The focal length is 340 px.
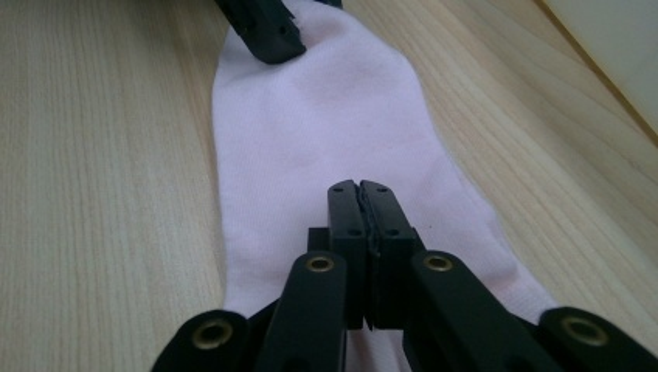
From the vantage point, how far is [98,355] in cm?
9.6

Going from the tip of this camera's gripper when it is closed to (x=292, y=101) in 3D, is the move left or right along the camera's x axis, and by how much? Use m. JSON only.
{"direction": "left", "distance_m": 0.021}

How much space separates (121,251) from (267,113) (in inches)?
2.63

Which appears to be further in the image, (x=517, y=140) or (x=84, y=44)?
(x=84, y=44)

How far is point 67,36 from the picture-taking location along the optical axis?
0.157m

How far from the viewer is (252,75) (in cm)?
13.1

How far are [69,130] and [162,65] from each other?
46 mm

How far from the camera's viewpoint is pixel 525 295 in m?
0.091

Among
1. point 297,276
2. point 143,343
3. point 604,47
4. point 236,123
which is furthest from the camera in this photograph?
point 604,47

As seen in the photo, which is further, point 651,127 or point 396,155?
point 651,127

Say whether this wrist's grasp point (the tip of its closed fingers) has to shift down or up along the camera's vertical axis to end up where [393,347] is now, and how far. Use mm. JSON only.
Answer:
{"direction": "down", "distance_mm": 33}

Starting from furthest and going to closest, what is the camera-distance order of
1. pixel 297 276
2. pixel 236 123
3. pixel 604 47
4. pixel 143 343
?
pixel 604 47, pixel 236 123, pixel 143 343, pixel 297 276

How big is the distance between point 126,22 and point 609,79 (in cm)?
22.6

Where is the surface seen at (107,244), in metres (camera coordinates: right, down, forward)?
(-0.073, 0.019, 0.111)

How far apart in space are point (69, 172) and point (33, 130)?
0.091ft

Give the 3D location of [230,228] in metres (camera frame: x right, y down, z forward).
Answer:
(-0.029, 0.012, 0.100)

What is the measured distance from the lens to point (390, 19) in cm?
16.6

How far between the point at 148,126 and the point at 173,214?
0.042m

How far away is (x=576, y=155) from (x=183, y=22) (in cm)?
18.4

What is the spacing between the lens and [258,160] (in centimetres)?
11.0

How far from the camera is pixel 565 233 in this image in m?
0.116

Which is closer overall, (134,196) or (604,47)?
(134,196)

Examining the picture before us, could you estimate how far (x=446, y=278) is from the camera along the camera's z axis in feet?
0.206

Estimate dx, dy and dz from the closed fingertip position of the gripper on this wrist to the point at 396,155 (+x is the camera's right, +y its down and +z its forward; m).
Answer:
(0.014, -0.019, 0.001)

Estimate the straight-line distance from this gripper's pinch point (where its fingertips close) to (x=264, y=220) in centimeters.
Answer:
3.0

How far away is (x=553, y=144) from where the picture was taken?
0.133 metres

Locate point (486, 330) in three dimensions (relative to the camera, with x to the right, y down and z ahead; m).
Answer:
(0.024, 0.022, 0.051)
